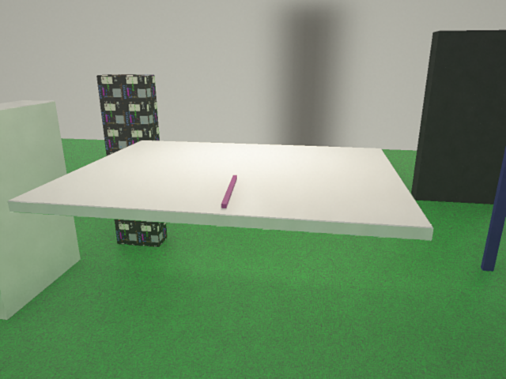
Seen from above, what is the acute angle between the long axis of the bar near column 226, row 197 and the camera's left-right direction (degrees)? 86
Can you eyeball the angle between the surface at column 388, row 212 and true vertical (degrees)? 90
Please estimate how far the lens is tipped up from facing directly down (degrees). 72
